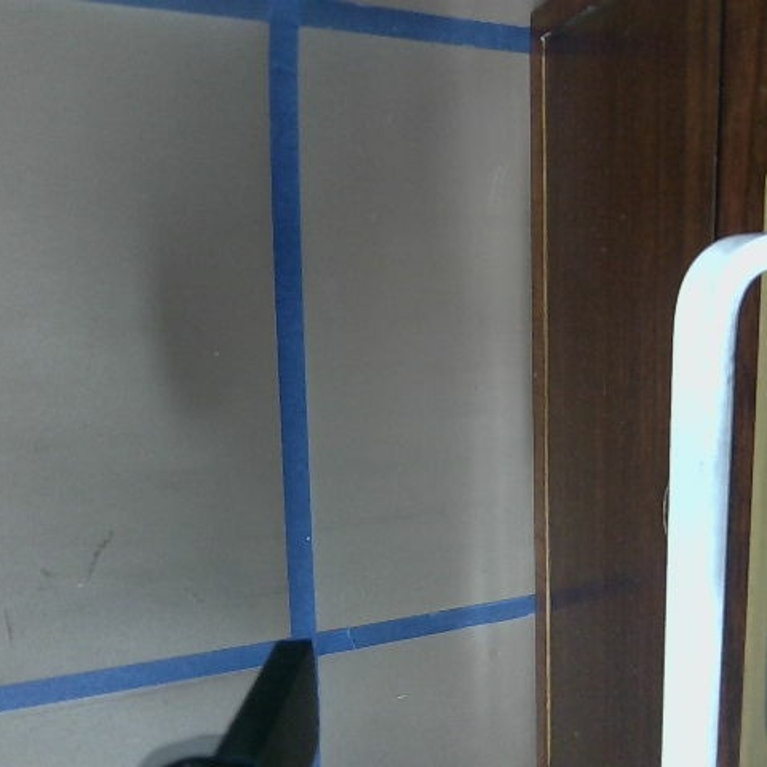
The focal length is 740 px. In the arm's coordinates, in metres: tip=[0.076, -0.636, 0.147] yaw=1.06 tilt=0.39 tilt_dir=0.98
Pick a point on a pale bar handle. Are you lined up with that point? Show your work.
Pale bar handle: pixel (703, 480)
Going straight down, the gripper lands at: (371, 482)
Gap right in the picture ≈ 0.037 m
Gap up in the picture ≈ 0.036 m
Picture right, in the arm's axes = (cos(yaw), sin(yaw)) = (cos(1.06), sin(1.06)) = (0.489, 0.872)
Picture up, in the arm's axes = (-sin(yaw), cos(yaw)) = (-0.872, 0.489)
Move = gap right · picture right + gap up · picture up = 0.037 · (0.489, 0.872) + 0.036 · (-0.872, 0.489) = (-0.013, 0.050) m
New position = tip + move = (0.076, -0.636) + (-0.013, 0.050) = (0.063, -0.586) m
Length of the move = √((-0.013)² + 0.050²) = 0.052 m
Lined up (within 0.02 m)? 0.052 ≥ 0.02, so no
